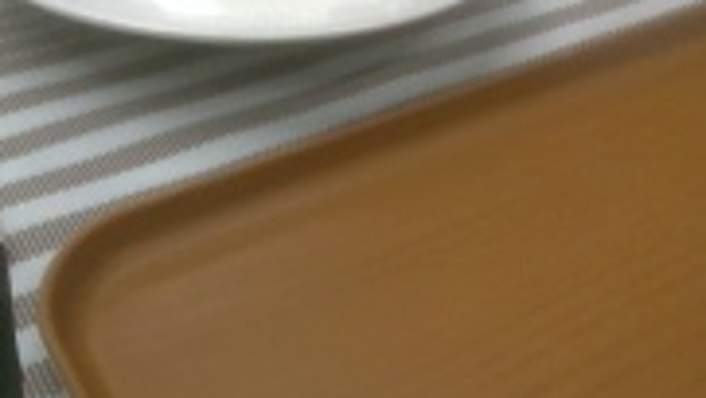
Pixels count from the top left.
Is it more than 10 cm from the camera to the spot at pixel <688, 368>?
yes
